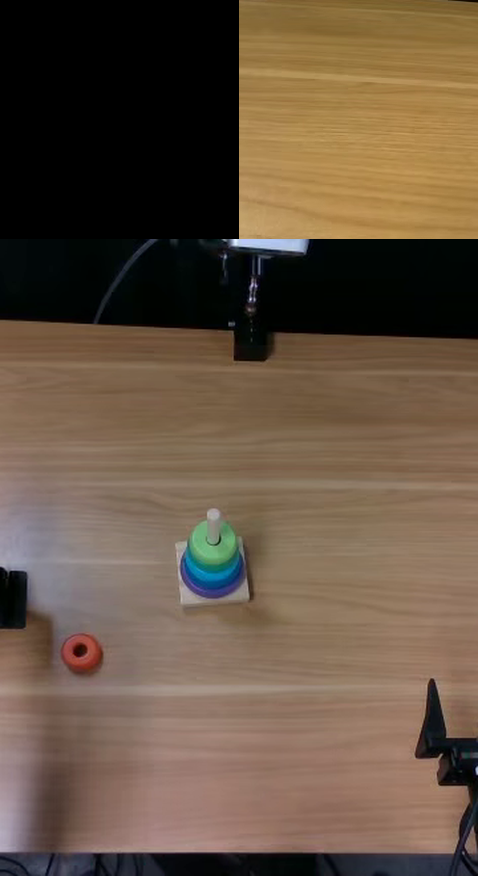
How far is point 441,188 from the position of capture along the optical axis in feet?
0.989

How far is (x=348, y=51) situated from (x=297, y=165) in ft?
0.602

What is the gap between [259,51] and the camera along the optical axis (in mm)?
461

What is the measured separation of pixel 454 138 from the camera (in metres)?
0.345

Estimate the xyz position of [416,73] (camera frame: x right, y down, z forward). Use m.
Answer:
(0.062, -0.050, 0.427)

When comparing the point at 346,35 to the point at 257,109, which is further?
the point at 346,35

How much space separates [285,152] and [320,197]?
5.7cm

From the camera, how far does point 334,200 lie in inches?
11.63

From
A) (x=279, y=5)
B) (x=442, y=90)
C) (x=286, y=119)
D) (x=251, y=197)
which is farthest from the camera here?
(x=279, y=5)

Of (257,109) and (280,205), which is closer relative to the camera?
(280,205)

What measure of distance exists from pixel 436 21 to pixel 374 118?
22.5cm

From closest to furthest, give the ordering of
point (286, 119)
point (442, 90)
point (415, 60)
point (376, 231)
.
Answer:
1. point (376, 231)
2. point (286, 119)
3. point (442, 90)
4. point (415, 60)

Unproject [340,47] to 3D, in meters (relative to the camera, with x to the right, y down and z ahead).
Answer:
(-0.020, -0.084, 0.469)

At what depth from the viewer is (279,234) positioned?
27.4cm

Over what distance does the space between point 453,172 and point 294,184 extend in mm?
122

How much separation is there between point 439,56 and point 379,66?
74 mm

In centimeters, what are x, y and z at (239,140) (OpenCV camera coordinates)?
(-9.6, 1.7, 34.6)

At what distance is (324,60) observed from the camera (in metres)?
0.445

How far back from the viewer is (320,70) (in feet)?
1.416

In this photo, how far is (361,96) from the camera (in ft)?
1.297

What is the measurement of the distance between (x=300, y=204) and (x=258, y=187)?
0.036 metres

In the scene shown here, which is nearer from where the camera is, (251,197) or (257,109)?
(251,197)

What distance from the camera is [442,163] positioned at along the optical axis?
12.70 inches
